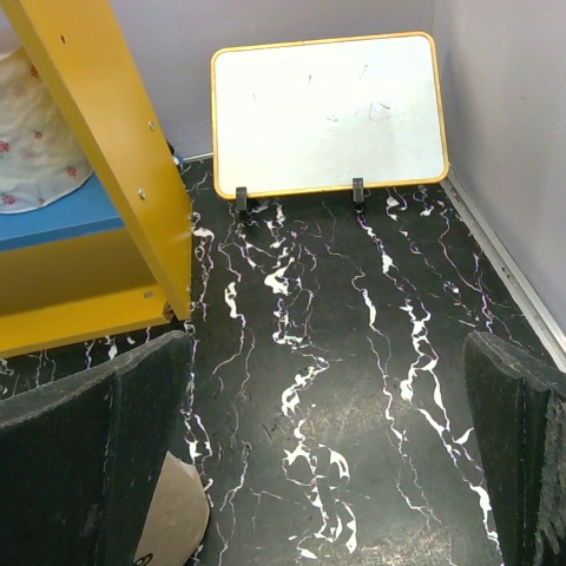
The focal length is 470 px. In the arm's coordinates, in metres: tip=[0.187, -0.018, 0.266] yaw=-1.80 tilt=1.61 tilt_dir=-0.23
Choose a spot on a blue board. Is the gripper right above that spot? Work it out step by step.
Blue board: at (84, 212)
Going straight down, the gripper lands at: (366, 543)
Gap right in the picture ≈ -0.225 m
Gap up in the picture ≈ 0.227 m
Picture right, in the arm's axes = (cos(yaw), sin(yaw)) = (cos(-1.80), sin(-1.80)) = (-0.227, -0.974)
Picture up, in the arm's axes = (-sin(yaw), cos(yaw)) = (0.974, -0.227)
Move = gap right × picture right + gap up × picture up = -0.225 × (-0.227, -0.974) + 0.227 × (0.974, -0.227) = (0.272, 0.168) m
New position = tip + move = (0.187, -0.018) + (0.272, 0.168) = (0.459, 0.150) m
Length of the move = √(0.272² + 0.168²) = 0.320 m
Lined up (within 0.02 m)? 0.320 ≥ 0.02, so no
